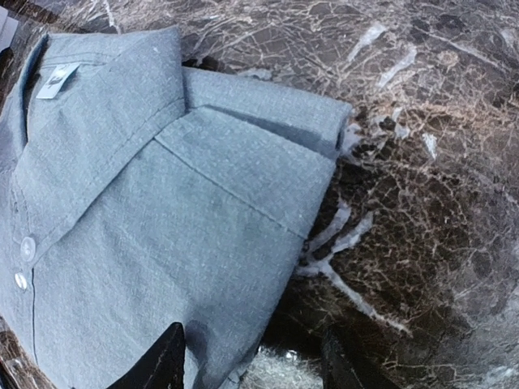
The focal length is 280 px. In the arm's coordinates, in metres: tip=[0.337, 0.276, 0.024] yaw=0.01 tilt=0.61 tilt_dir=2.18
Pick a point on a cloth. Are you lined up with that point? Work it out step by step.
Cloth: pixel (163, 190)
Spot straight below the gripper: (253, 335)
Gap right in the picture ≈ -0.028 m
Gap up in the picture ≈ 0.054 m
Picture right, in the arm's axes = (cos(yaw), sin(yaw)) = (cos(0.01), sin(0.01)) = (1.000, 0.010)
Picture up, in the arm's axes = (-sin(yaw), cos(yaw)) = (-0.010, 1.000)
Move = gap right × picture right + gap up × picture up = -0.028 × (1.000, 0.010) + 0.054 × (-0.010, 1.000) = (-0.029, 0.054) m
Target = tip + move = (0.337, 0.276) + (-0.029, 0.054) = (0.308, 0.330) m
Length of the move = √((-0.029)² + 0.054²) = 0.061 m
Lined up (within 0.02 m)? 0.061 ≥ 0.02, so no
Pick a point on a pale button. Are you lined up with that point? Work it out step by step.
Pale button: pixel (29, 251)
Spot straight below the gripper: (253, 335)
Gap right in the picture ≈ -0.129 m
Gap up in the picture ≈ 0.022 m
Picture right, in the arm's axes = (cos(yaw), sin(yaw)) = (cos(0.01), sin(0.01)) = (1.000, 0.010)
Picture up, in the arm's axes = (-sin(yaw), cos(yaw)) = (-0.010, 1.000)
Move = gap right × picture right + gap up × picture up = -0.129 × (1.000, 0.010) + 0.022 × (-0.010, 1.000) = (-0.129, 0.021) m
Target = tip + move = (0.337, 0.276) + (-0.129, 0.021) = (0.208, 0.297) m
Length of the move = √((-0.129)² + 0.021²) = 0.131 m
Lined up (within 0.02 m)? 0.131 ≥ 0.02, so no
